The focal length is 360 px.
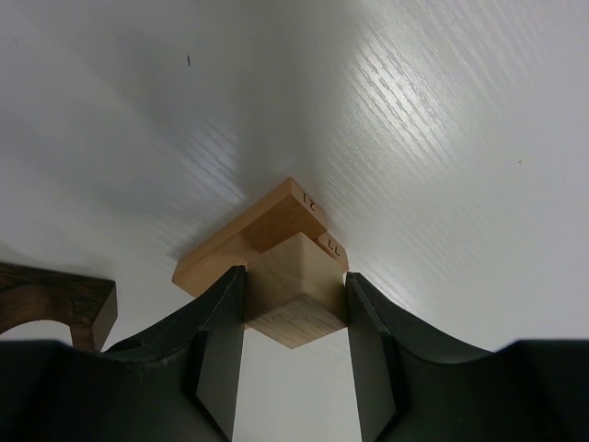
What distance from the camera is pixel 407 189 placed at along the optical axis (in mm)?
159

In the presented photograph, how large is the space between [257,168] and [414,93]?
2.68 inches

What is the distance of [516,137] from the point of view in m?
0.146

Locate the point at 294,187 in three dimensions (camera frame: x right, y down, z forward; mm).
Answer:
(-3, -16, 151)

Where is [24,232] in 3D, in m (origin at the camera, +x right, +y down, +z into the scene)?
(-0.131, 0.003, 0.169)

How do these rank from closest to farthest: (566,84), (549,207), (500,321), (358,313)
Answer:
(358,313) < (566,84) < (549,207) < (500,321)

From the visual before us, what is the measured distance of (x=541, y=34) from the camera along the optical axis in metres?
0.123

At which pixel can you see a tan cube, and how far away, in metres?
(300, 293), 0.123 metres

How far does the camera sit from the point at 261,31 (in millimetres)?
122

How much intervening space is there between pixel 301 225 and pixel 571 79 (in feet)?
0.379

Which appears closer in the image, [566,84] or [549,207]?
[566,84]

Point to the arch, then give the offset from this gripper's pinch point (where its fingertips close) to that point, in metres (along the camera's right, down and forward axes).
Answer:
(55, 309), offset (-0.123, 0.021, 0.034)

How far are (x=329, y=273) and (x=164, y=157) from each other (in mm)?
82

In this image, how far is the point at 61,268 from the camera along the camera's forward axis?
18.3 centimetres

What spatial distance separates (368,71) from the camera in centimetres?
13.0

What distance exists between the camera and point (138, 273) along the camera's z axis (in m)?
0.185

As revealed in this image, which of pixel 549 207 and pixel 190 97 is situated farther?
pixel 549 207

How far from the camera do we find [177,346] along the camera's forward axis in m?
0.072

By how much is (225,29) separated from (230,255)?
0.090 metres
